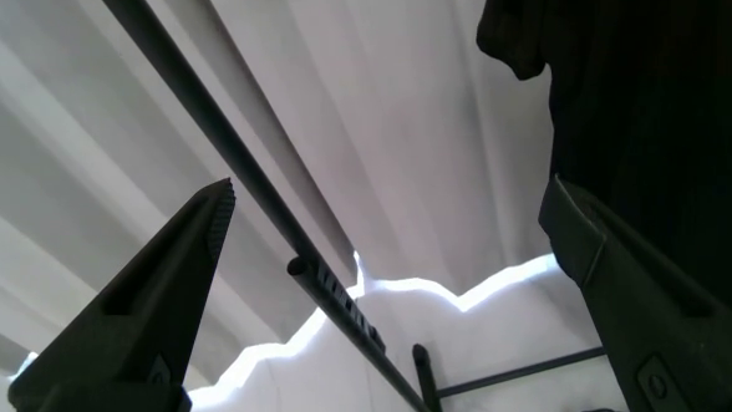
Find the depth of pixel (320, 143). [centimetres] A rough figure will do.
About 88 centimetres

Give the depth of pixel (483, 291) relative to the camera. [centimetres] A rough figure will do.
About 111 centimetres

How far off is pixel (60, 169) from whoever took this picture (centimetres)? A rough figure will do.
About 79 centimetres

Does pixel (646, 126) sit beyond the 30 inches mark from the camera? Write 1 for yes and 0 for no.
0

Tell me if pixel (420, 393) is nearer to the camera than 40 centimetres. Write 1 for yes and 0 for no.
0

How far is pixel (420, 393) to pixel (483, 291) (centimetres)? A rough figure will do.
About 32 centimetres

